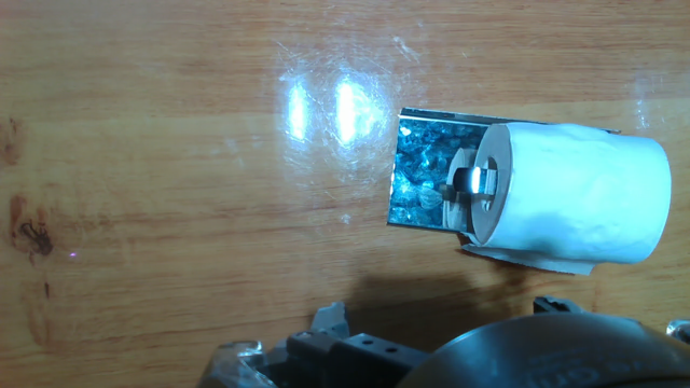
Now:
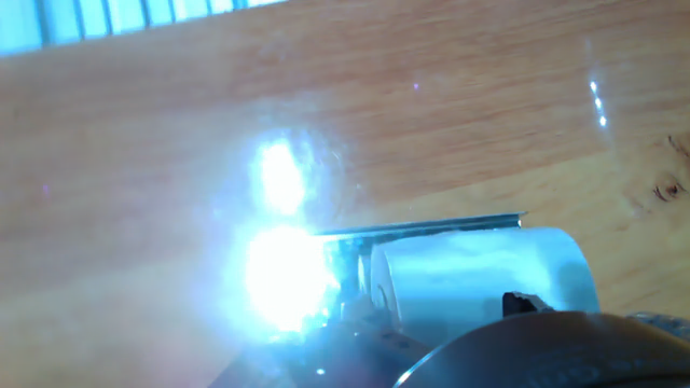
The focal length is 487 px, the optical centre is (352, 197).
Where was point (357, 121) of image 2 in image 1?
[489, 28]
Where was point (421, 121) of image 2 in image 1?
[544, 38]
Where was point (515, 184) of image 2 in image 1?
[614, 110]
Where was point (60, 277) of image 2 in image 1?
[229, 111]
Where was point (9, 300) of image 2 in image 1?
[187, 120]
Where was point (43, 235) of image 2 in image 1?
[221, 75]
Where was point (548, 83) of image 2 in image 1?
[663, 27]
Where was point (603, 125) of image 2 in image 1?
out of view
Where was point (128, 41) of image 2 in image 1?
out of view
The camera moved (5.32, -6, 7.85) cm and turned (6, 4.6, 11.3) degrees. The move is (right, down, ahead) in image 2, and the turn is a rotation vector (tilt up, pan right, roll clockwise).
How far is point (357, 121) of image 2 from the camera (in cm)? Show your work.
In image 1: (489, 28)
Lens distortion: small
Corrected for the turn = (489, 28) rotated by (-6, -4.6, -11.3) degrees = (415, 67)
Parallax in x = 415 − 357 = 58 px
Pixels from centre = 415 − 352 = 63 px
Depth = (focal length × move right − pixels from centre × move ahead) / parallax = (487 × 5.32 − 63 × 7.85) / 58 = (2590.84 − 494.55) / 58 = 2096.29 / 58 = 36.1 cm
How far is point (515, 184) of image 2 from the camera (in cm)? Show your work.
In image 1: (614, 110)
Lens distortion: small
Corrected for the turn = (614, 110) rotated by (-6, -4.6, -11.3) degrees = (546, 121)
Parallax in y = 121 − 184 = -63 px
Pixels from centre = 121 − 197 = -76 px
Depth = (focal length × move down − pixels from centre × move ahead) / parallax = (487 × (-6) − (-76) × 7.85) / (-63) = (-2922 − (-596.6)) / (-63) = -2325.4 / (-63) = 36.9 cm
